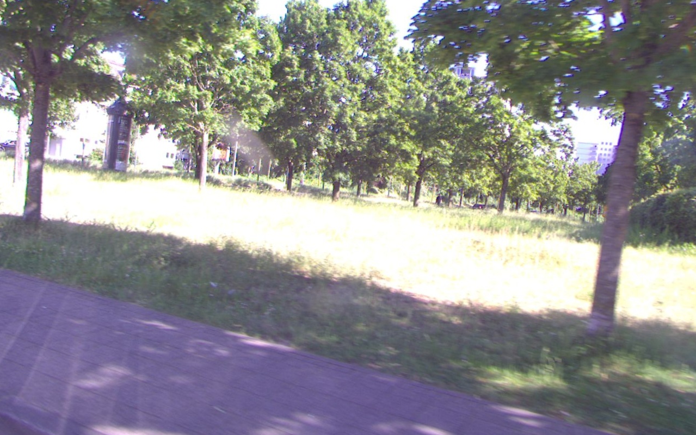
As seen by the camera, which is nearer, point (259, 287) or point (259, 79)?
point (259, 287)

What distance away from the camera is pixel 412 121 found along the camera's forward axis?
104 feet

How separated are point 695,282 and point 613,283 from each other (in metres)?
6.80

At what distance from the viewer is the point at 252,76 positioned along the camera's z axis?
83.0ft

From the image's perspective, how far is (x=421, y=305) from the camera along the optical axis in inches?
263

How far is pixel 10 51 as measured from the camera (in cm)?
800

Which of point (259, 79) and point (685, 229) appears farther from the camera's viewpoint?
point (259, 79)

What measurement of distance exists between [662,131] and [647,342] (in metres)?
2.28

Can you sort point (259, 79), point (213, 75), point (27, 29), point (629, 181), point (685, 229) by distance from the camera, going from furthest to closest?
point (259, 79) > point (213, 75) > point (685, 229) > point (27, 29) > point (629, 181)

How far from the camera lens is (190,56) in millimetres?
10865

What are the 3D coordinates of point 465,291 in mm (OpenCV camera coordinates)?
(1787, 1075, 8098)

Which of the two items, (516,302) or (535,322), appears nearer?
(535,322)

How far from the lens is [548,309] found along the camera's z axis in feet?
23.2

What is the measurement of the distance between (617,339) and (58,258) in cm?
643

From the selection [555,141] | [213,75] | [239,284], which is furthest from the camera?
[555,141]

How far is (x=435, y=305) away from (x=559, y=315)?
1761 mm

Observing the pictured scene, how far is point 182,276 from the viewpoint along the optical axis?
6.49 meters

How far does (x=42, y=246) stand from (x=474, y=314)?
5.62 meters

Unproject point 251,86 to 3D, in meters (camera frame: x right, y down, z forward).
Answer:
(-4.62, -6.06, 25.94)

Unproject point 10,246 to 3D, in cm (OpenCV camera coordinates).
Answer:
(-438, 36, 713)

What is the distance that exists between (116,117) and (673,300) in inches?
1358

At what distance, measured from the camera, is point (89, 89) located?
861cm

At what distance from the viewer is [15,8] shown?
24.3 feet
